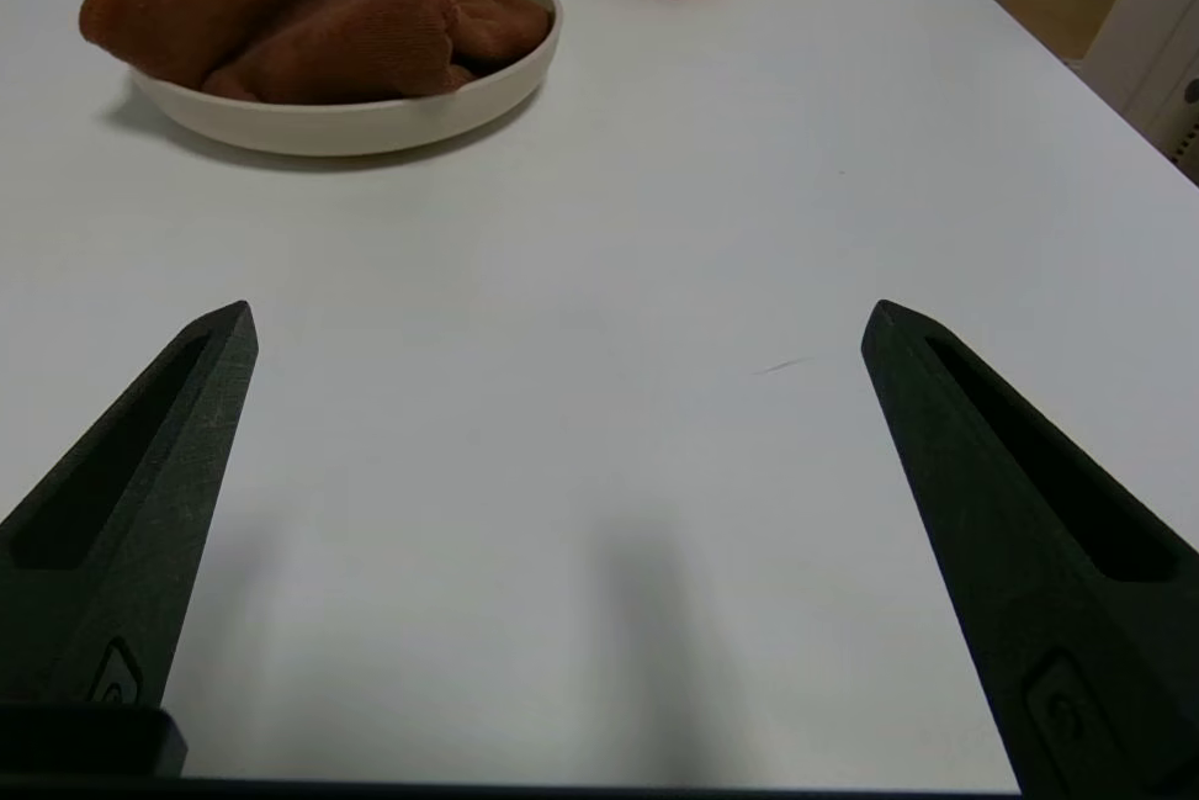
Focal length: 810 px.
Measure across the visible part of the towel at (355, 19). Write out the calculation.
Physical size ≈ 20.9 cm
Edges: (79, 19), (550, 19)
Size in pixels = 550 − 79 = 471 px
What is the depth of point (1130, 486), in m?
0.22
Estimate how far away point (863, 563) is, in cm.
20.2
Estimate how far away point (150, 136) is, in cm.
37.6
